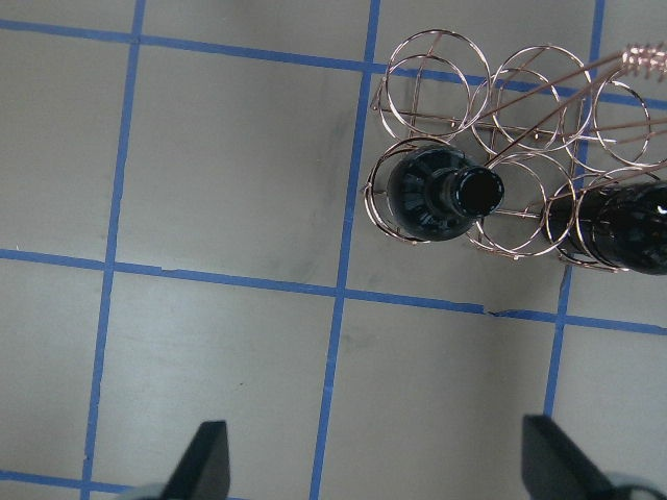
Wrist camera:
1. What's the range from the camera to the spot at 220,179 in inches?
Looks like 19.9in.
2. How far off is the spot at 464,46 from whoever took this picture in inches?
About 19.9in.
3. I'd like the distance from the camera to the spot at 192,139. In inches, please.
19.8in, roughly.
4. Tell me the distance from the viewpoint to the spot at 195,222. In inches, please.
Roughly 20.0in from the viewpoint.
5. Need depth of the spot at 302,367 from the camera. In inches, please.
Looks like 20.2in.
